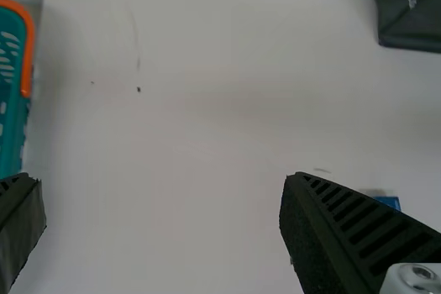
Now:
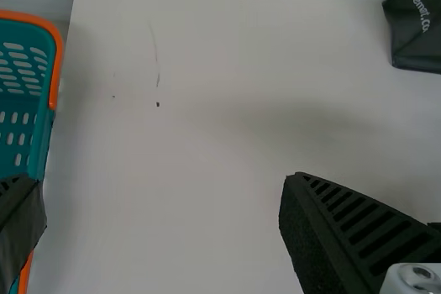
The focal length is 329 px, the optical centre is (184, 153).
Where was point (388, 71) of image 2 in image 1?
[375, 51]
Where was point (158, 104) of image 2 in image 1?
[139, 90]
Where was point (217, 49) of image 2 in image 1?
[200, 31]
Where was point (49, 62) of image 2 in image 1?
[21, 47]
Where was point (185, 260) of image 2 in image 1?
[171, 249]
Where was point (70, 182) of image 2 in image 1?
[49, 173]
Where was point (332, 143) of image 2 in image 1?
[318, 125]
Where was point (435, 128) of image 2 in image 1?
[421, 107]
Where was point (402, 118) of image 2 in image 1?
[389, 98]
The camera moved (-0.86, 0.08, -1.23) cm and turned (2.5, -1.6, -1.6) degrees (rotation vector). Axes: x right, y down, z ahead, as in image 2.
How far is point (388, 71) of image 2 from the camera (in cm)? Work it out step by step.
Same point in image 1: (375, 51)
Lens distortion: small
Corrected for the turn = (375, 51) rotated by (-2.5, 1.6, 1.6) degrees = (388, 70)
Disparity in y = 70 - 71 = -1 px, too small to triangulate
Estimated depth ~ 49.7 cm
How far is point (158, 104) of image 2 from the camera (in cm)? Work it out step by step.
Same point in image 1: (139, 90)
Lens distortion: small
Corrected for the turn = (139, 90) rotated by (-2.5, 1.6, 1.6) degrees = (150, 104)
Disparity in x = 150 - 158 = -8 px, too small to triangulate
Estimated depth ~ 43.2 cm
